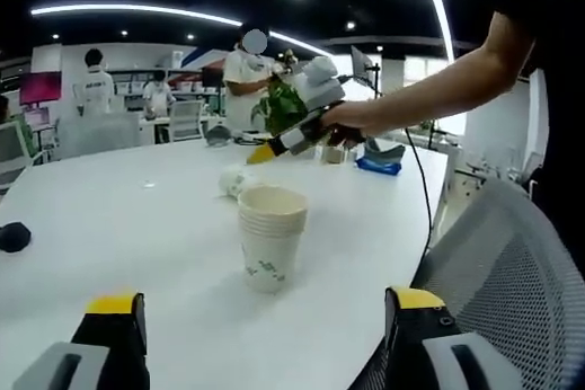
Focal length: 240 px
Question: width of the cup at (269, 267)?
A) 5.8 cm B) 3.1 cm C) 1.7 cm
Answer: A

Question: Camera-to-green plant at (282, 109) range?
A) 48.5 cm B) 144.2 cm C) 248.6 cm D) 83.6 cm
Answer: D

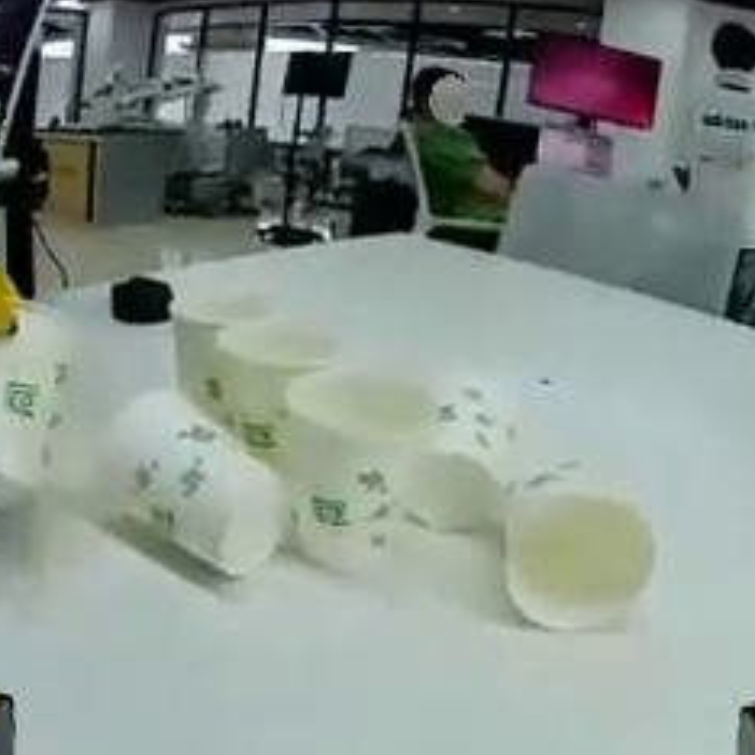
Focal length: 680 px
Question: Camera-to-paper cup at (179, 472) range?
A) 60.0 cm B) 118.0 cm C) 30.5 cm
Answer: C

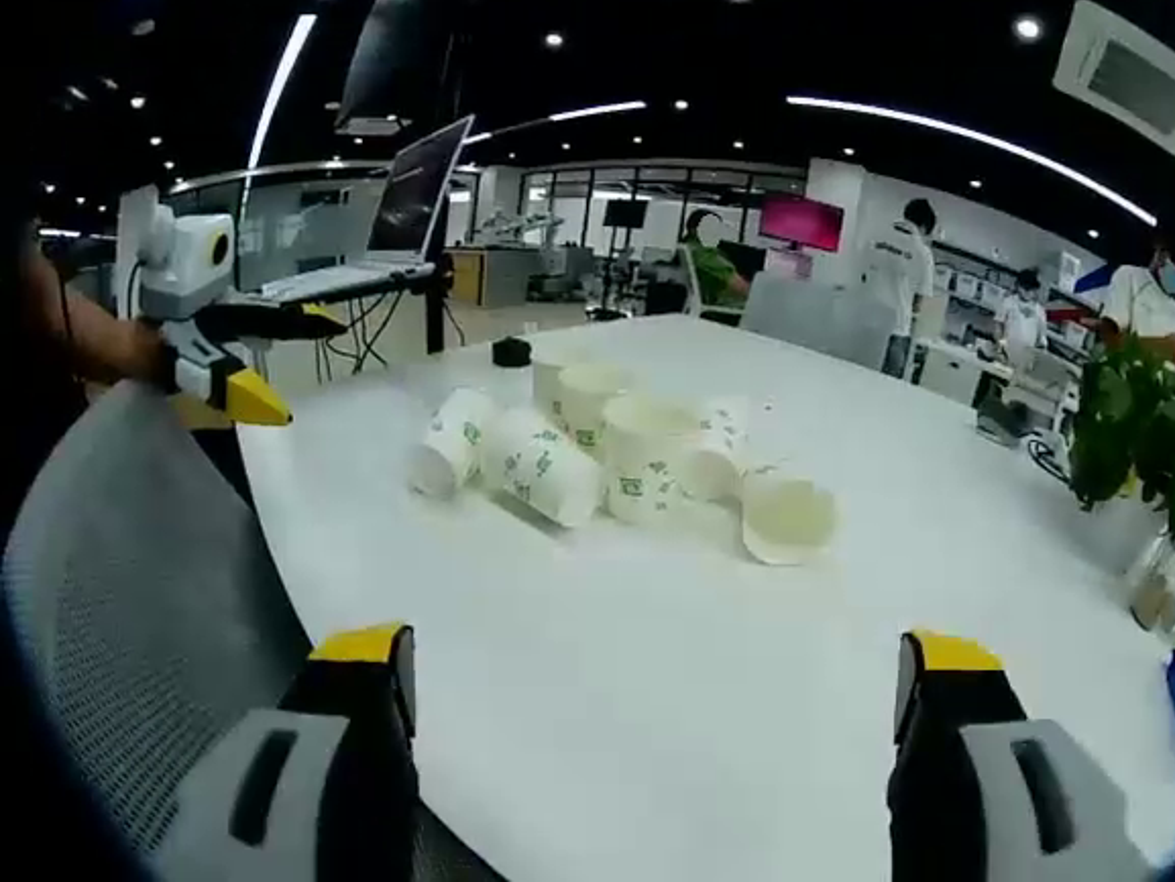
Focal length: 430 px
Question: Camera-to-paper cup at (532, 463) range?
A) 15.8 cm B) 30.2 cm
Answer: B

